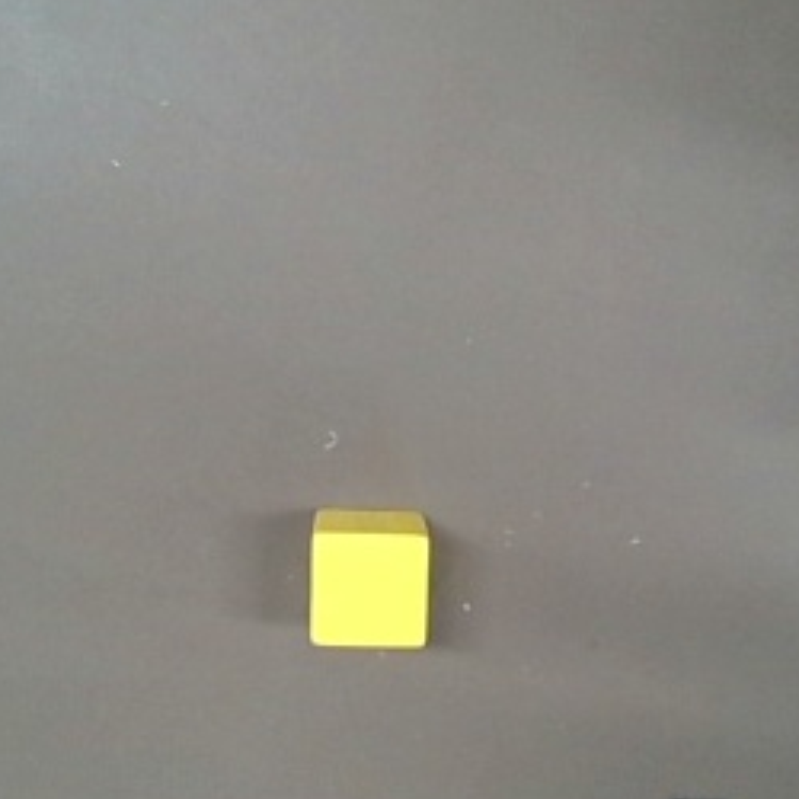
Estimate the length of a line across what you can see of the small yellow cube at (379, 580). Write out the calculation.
True size ≈ 5.3 cm
Edges: (308, 580), (433, 580)
Apparent size = 433 − 308 = 125 px
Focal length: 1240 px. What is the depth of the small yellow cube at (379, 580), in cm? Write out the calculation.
Depth = focal length × true size / apparent size = 1240 × 5.3 / 125 = 52.6 cm
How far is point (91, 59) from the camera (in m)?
0.55
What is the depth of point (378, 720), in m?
0.58
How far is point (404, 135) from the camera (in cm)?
55.6
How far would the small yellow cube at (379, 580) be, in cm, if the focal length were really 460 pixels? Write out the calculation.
Depth = focal length × true size / apparent size = 460 × 5.3 / 125 = 19.5 cm
